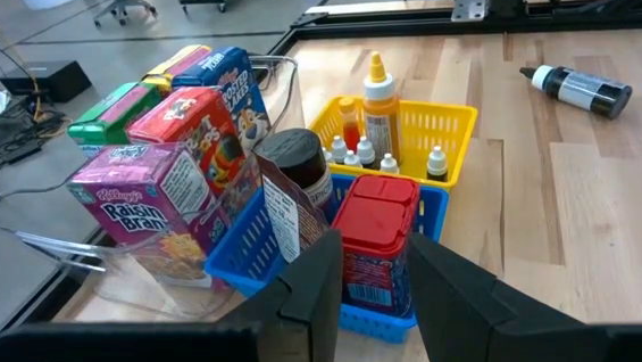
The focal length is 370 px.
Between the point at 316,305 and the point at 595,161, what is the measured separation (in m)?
0.382

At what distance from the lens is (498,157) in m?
0.366

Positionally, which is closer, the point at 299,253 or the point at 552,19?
the point at 299,253

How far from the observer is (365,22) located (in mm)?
677

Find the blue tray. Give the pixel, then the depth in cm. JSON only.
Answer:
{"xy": [247, 258], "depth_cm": 29.9}

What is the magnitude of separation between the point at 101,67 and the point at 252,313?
12.608 feet

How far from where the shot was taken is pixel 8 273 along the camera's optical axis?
1.655 meters

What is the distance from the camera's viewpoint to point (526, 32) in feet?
1.802

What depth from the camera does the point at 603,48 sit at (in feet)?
1.565

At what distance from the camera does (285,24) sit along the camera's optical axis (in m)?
3.200

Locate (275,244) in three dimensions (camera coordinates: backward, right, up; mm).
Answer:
(-325, -39, -55)

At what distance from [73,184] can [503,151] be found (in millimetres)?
373

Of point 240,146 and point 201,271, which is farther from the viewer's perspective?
point 240,146

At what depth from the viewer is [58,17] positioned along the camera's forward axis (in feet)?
15.582

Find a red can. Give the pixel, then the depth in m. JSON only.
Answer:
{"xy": [374, 241], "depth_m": 0.215}

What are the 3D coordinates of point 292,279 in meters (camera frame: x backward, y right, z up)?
(-0.075, -0.006, -0.020)

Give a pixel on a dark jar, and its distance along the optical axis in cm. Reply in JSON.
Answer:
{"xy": [293, 162], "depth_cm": 24.2}

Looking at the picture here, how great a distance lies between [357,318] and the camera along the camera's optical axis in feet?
0.754

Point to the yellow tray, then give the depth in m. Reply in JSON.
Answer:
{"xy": [457, 122], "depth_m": 0.345}

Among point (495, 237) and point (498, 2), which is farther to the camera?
point (498, 2)

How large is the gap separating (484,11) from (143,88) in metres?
0.523
